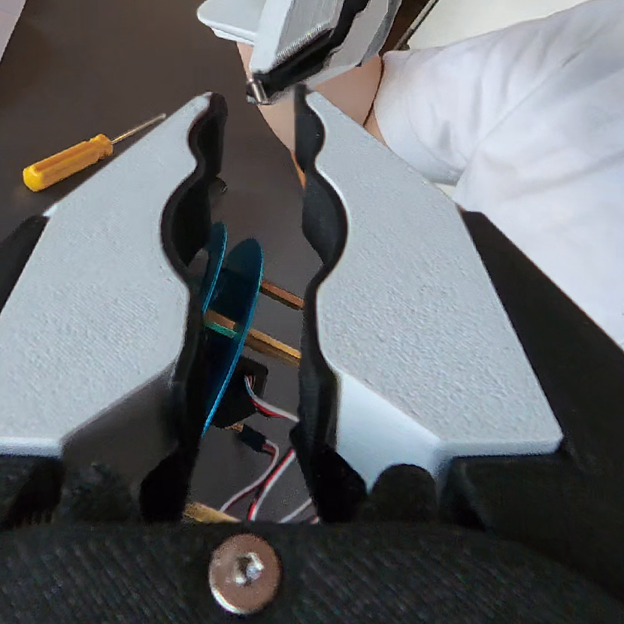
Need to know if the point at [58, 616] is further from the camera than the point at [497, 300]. no
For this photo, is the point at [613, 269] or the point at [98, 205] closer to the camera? the point at [98, 205]
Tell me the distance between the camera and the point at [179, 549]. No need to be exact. 6 cm
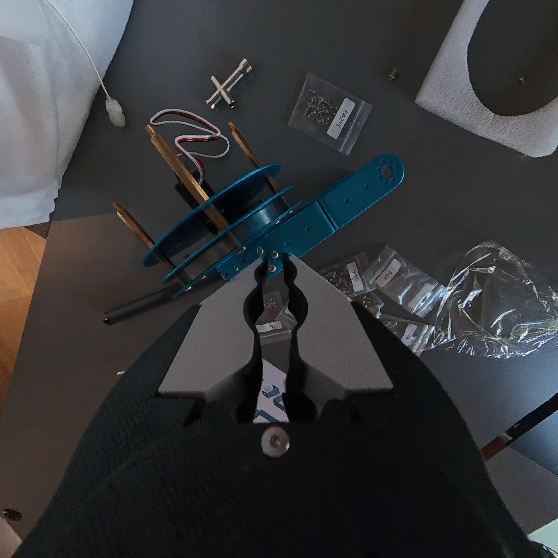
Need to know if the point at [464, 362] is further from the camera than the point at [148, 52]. yes
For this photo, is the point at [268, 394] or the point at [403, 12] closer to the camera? the point at [403, 12]
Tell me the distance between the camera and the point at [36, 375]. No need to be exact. 32 cm
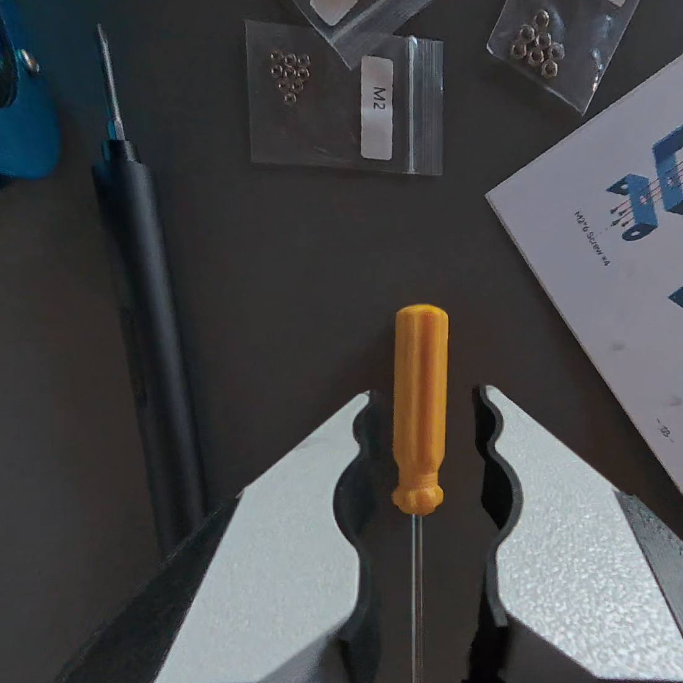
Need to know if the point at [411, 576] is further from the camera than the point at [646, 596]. yes
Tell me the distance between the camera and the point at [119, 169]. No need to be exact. 17 cm
